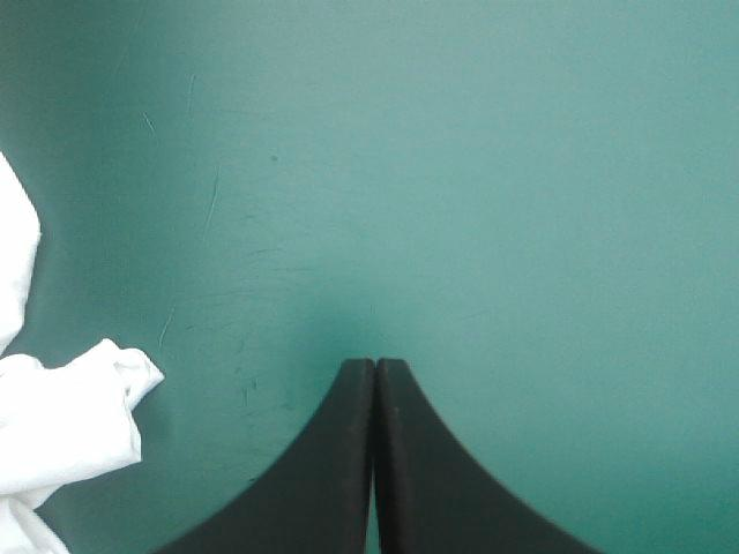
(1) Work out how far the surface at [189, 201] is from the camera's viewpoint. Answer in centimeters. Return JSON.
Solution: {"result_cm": 32.7}
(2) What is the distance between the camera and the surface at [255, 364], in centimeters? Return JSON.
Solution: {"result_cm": 31.8}
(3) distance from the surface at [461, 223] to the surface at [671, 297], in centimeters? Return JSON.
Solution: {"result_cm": 13.0}
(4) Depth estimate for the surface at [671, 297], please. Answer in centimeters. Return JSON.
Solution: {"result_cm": 33.8}
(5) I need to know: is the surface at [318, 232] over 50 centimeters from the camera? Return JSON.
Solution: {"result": false}
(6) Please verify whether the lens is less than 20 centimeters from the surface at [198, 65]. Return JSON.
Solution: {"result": false}
